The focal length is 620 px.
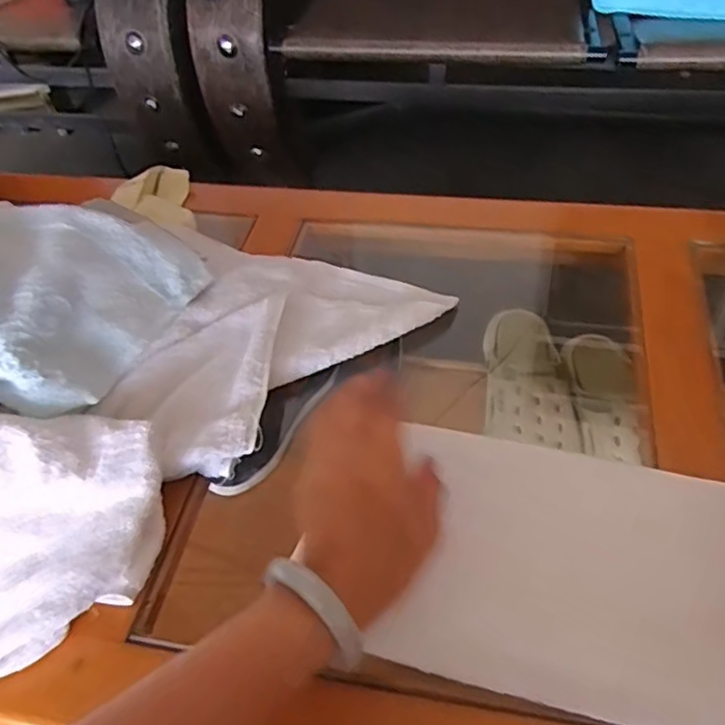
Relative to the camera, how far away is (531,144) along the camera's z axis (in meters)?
1.295

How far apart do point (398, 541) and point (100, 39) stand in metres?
1.092

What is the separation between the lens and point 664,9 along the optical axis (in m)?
1.026

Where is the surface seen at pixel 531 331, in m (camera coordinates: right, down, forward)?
(0.241, -0.044, 0.869)

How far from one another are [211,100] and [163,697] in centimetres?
105.3

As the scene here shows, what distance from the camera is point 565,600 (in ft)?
1.304

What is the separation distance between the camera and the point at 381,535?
0.343m

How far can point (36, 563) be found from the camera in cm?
42.7

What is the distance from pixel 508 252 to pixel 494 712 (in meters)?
0.451

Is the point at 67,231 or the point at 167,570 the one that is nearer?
the point at 167,570

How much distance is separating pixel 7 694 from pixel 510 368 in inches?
24.46

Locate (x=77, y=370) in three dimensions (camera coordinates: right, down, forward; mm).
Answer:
(-207, 6, 467)

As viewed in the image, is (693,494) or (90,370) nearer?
(693,494)

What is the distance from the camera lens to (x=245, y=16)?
1.030m

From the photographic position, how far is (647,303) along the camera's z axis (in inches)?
22.26

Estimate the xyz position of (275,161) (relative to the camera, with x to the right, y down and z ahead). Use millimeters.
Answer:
(-172, -402, 1245)

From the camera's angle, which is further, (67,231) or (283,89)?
(283,89)

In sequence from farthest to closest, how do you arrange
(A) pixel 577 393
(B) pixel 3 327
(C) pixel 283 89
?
(C) pixel 283 89 → (A) pixel 577 393 → (B) pixel 3 327

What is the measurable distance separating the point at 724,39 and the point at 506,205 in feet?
2.001

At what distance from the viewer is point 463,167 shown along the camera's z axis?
4.448 ft

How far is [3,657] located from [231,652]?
17.2 cm

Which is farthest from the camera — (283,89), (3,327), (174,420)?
(283,89)

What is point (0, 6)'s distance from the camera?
1.232 metres
